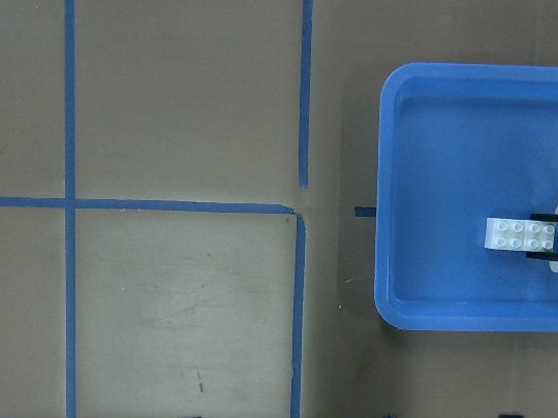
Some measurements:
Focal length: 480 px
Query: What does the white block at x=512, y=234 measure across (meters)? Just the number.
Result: 0.031
